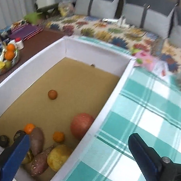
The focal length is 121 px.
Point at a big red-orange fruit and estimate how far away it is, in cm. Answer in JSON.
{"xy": [81, 125], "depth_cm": 27.6}
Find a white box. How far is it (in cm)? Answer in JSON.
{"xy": [104, 113], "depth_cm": 24.9}
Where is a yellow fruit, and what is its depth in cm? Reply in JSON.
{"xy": [59, 157], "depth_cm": 22.9}
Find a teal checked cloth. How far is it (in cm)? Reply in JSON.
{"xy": [155, 122], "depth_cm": 32.9}
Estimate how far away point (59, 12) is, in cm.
123.9
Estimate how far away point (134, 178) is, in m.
0.24
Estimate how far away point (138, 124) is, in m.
0.33
